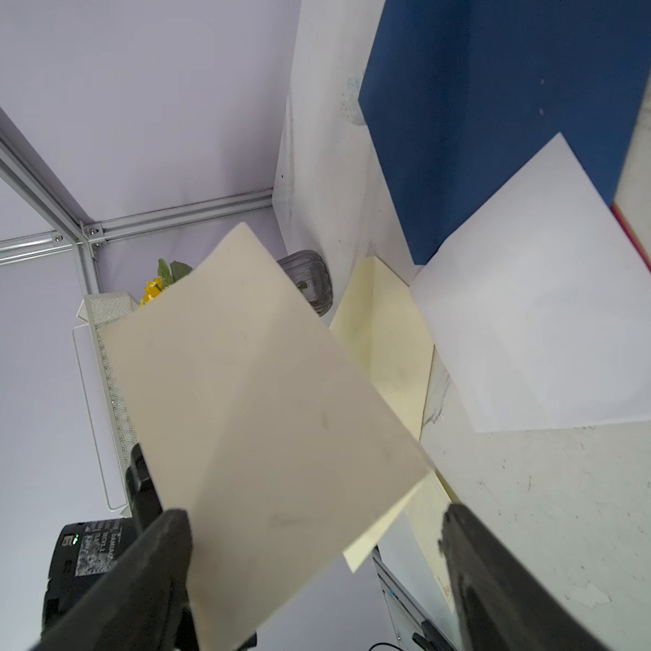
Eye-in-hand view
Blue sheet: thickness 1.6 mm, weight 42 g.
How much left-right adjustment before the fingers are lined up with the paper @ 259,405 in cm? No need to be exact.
left: 2
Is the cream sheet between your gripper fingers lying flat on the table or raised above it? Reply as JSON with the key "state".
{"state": "raised"}
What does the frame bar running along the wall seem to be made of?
It seems to be made of metal, probably aluminium.
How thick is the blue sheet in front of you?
The blue sheet is 1.6 mm thick.
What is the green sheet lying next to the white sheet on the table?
That sheet is blue, not green.
